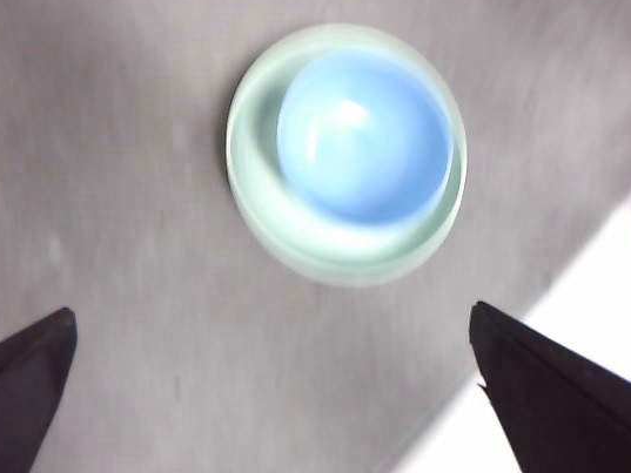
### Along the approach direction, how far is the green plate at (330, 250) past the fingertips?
~28 cm.

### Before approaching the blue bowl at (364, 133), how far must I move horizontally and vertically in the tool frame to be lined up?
Right 8 cm and down 4 cm.

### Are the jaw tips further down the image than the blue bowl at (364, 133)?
Yes.

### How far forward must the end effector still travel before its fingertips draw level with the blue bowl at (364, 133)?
~34 cm.

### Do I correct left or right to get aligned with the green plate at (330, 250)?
Right.

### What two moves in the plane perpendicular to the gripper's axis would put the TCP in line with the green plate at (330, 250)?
Right 4 cm and down 12 cm.

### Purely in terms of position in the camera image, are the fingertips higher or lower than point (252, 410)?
Higher.

